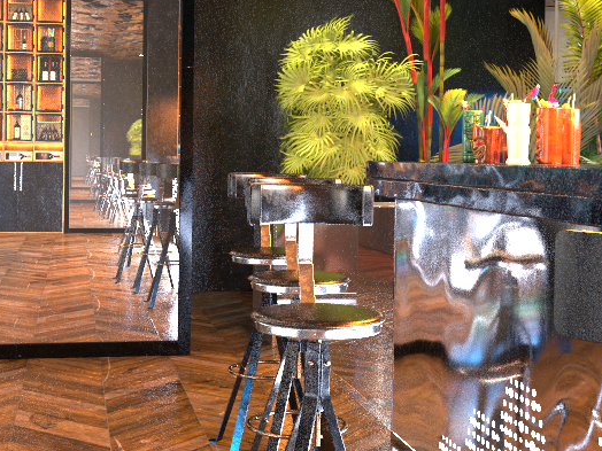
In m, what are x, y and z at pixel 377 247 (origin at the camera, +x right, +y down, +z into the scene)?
(0.48, 0.14, 6.48)

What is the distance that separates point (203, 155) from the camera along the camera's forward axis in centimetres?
873

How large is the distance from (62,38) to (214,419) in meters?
2.47

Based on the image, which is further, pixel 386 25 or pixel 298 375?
pixel 386 25

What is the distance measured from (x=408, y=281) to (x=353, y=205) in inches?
59.7

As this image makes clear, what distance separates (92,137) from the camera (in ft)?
19.1

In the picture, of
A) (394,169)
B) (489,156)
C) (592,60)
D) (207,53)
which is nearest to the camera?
(489,156)

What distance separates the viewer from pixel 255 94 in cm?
879

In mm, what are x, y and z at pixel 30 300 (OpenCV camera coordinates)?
(-1551, 427, 5821)

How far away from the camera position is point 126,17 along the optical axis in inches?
229

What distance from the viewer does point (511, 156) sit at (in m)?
3.45

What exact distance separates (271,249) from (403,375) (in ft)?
2.47

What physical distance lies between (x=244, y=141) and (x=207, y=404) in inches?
167

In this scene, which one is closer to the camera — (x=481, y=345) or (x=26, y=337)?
(x=481, y=345)

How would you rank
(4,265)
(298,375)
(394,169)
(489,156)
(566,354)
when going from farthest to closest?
1. (4,265)
2. (394,169)
3. (489,156)
4. (298,375)
5. (566,354)

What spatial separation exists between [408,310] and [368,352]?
2.14 meters

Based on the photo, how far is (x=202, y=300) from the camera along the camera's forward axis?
8315 mm

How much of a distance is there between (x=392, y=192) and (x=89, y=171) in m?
2.48

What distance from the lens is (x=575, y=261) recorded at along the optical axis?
1.02 meters

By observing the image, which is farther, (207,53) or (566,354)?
(207,53)

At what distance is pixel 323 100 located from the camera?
6.14m

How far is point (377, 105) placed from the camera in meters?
6.61

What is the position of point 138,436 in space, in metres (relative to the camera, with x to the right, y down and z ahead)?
(-0.68, 0.88, 4.28)
